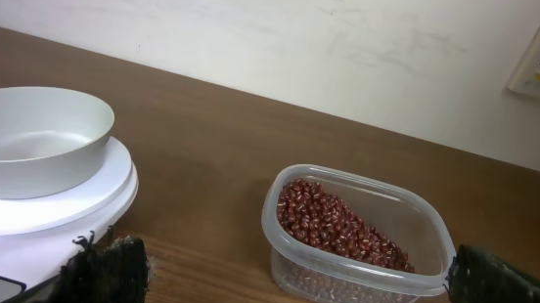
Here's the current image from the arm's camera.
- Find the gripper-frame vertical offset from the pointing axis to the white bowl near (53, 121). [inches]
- You'd move 1.6 in down.
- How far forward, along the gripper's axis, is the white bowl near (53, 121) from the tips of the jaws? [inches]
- About 8.4 in.
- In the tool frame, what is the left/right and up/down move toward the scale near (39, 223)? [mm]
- Shift 198 mm left and 83 mm down.
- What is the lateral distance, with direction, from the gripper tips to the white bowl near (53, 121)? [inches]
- Should be 9.7 in left.
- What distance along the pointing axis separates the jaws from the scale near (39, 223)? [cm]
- Something like 11.4 cm.
